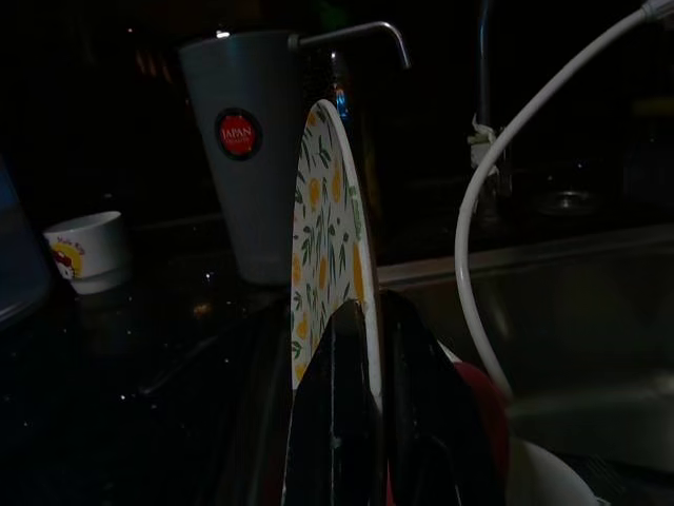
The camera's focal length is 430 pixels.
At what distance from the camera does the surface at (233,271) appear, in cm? About 51.4 cm from the camera.
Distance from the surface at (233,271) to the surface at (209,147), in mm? I'd say 157 mm.
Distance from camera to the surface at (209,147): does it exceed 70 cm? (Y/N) N
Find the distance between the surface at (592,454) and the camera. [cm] Close to 44.8 cm.
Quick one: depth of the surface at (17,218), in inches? The surface at (17,218) sits about 20.2 in away.
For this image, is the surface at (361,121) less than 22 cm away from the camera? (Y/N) N
